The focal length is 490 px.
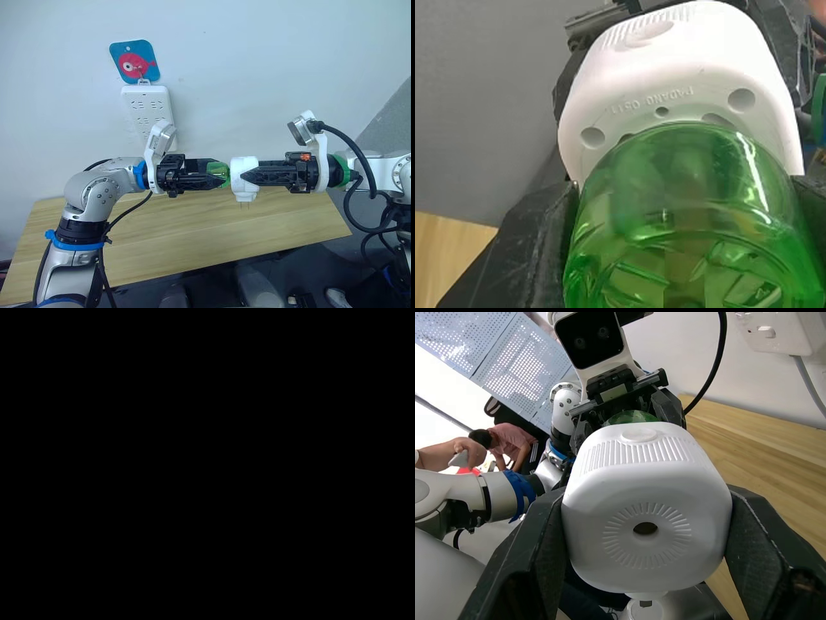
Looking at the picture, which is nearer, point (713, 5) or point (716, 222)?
point (716, 222)

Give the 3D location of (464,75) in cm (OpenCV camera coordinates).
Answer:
(-21.3, -10.7, 68.1)

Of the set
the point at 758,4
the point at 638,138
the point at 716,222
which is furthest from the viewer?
the point at 758,4

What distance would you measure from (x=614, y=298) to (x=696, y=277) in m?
0.01

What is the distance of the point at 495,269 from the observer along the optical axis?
70mm

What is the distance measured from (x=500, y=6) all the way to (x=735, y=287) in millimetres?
627

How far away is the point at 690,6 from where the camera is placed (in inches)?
4.58

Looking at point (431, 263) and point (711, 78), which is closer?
point (711, 78)

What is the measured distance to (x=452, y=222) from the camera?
48.7cm

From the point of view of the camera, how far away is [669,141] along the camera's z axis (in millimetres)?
94

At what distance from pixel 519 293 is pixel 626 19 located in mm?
139

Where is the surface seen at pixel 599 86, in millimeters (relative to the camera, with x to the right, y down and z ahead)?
(-4, -14, 104)

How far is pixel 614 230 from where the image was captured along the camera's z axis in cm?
7.9

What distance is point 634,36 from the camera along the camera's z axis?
113mm

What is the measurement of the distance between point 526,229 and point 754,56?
59 mm

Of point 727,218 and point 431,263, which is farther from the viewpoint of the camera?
point 431,263

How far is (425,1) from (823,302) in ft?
2.08

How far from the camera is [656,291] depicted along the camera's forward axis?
0.08 metres

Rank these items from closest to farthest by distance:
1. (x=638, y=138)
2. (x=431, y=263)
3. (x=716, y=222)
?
1. (x=716, y=222)
2. (x=638, y=138)
3. (x=431, y=263)

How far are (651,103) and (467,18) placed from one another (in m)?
0.60

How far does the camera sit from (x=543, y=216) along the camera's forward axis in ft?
0.27

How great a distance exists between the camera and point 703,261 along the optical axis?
78 mm

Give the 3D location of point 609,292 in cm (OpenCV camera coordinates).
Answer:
(-0.2, 2.3, 8.3)
